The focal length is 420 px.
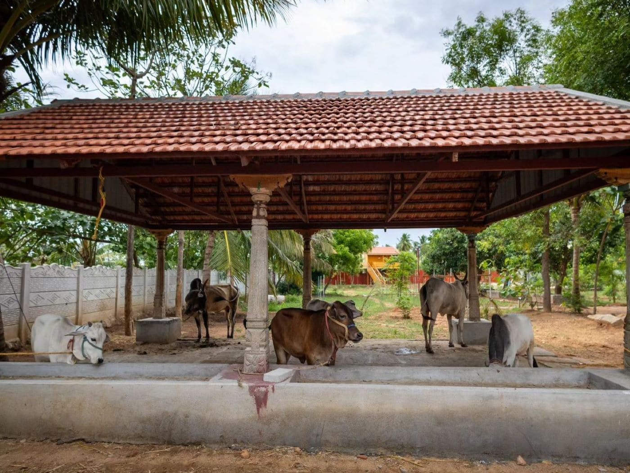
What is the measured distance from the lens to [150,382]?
446 cm

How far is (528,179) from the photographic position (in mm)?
7207

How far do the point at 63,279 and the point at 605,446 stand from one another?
10779 mm

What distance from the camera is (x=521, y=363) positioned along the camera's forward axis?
22.0ft

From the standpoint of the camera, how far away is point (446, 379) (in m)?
5.04

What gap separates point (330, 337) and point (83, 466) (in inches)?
113

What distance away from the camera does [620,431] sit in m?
3.97

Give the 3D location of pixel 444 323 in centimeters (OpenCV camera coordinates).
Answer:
(463, 309, 1503)

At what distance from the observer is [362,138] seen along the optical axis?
4738 mm

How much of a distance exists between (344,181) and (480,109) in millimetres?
2914

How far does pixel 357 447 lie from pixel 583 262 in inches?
771

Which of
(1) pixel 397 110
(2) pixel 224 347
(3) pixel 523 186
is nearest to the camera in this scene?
(1) pixel 397 110

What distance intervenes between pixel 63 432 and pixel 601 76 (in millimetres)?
11234

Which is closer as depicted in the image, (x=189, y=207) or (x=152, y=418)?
(x=152, y=418)

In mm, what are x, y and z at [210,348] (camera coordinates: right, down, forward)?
(-2176, 2335, 8773)

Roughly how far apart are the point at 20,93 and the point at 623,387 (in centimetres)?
1243

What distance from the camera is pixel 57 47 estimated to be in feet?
25.0

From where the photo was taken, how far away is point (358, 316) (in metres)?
5.02

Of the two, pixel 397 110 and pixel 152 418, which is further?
pixel 397 110

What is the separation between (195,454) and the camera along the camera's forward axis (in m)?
4.13

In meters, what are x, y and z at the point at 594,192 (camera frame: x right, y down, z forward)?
(8.03, -1.26, 12.13)

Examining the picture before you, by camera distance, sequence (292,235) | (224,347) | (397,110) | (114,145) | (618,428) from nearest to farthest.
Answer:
(618,428) → (114,145) → (397,110) → (224,347) → (292,235)

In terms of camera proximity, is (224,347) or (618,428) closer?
(618,428)
